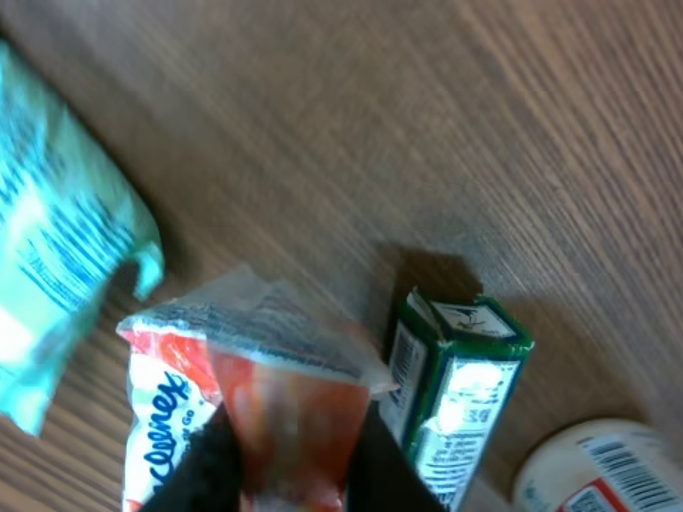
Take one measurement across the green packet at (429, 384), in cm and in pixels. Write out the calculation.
Physical size ≈ 3.5 cm
Edges: (391, 367), (498, 416)
Size in the image = √((498 − 391)² + (416 − 367)²) = 118 px
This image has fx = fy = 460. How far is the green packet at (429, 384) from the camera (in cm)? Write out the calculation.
Distance from the camera = focal length × physical size ÷ size in the image = 460 × 3.5 ÷ 118 = 13.6 cm
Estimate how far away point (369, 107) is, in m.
0.130
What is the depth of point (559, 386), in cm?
17.6
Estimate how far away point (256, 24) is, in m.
0.121
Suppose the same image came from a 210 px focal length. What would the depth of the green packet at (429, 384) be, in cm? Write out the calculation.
Distance from the camera = focal length × physical size ÷ size in the image = 210 × 3.5 ÷ 118 = 6.2 cm
